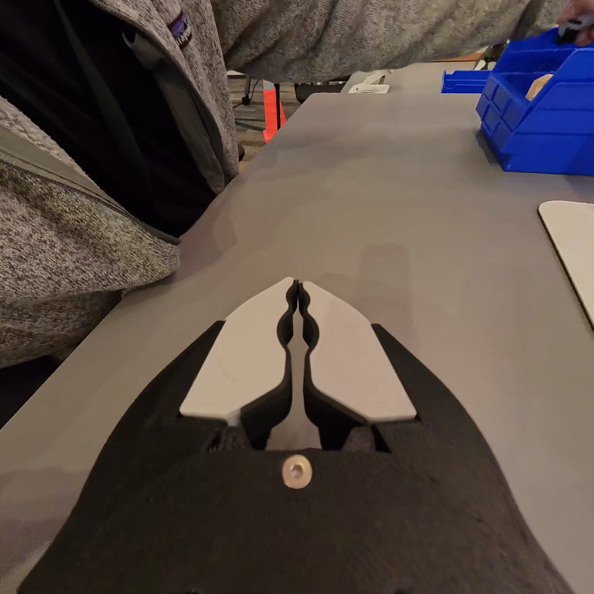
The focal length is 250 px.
Input: What distance separates the spot at (544,342) from the camera?
A. 7.5 inches
B. 25.7 inches
C. 47.6 inches
D. 13.9 inches
Output: A
Input: Find the distance between the spot at (230,546) and the camera.
A. 1.6 inches
B. 5.7 inches
C. 3.0 inches
Output: A
Input: What's farther from the viewpoint: the spot at (157,338) or the spot at (166,199)?
A. the spot at (166,199)
B. the spot at (157,338)
Output: A
Input: Would you say the spot at (366,574) sits under 3 inches away from the camera?
A. Yes
B. No
Output: A
Input: Please report the distance between the lens and the spot at (72,344).
A. 14.1 inches
B. 3.6 inches
C. 5.7 inches
D. 9.0 inches
Output: D
Input: Estimate, in the real 3D scene, the distance from the spot at (72,344) to the spot at (230,546).
A. 22.0 inches
B. 10.7 inches
C. 45.6 inches
D. 94.3 inches
Output: B
